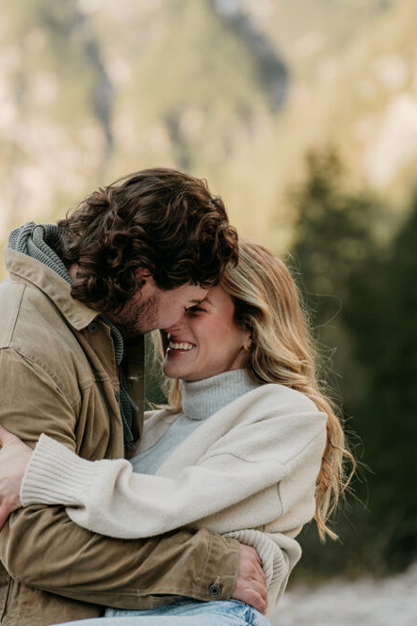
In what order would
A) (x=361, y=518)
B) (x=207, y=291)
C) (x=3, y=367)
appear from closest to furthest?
(x=3, y=367)
(x=207, y=291)
(x=361, y=518)

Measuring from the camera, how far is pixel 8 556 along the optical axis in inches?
103

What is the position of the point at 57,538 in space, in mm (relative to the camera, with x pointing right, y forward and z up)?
(-385, 2627, -578)

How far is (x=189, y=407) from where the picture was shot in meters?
3.46

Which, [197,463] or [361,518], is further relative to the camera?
[361,518]

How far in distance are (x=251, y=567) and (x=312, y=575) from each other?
13376 millimetres

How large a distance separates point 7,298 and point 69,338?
0.21 m

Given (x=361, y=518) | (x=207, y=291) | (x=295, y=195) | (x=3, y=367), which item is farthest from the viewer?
(x=295, y=195)

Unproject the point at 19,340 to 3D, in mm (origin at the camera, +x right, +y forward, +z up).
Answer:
(-510, 2787, -73)

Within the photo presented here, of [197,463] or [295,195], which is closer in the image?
[197,463]

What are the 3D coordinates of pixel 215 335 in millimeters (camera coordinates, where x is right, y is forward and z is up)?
(21, 3377, -73)

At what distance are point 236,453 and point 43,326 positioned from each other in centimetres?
65

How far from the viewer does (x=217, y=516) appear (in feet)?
9.29

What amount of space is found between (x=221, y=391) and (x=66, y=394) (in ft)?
2.23

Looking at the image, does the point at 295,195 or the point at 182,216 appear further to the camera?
the point at 295,195

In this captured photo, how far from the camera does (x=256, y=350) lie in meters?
3.35

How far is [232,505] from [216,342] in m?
0.69

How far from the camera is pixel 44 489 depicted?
264cm

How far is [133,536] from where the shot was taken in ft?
8.68

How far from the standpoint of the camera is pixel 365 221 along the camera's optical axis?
34830mm

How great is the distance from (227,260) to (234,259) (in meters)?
0.06

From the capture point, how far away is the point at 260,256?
3423 millimetres

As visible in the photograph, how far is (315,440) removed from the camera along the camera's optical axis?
3.03 metres
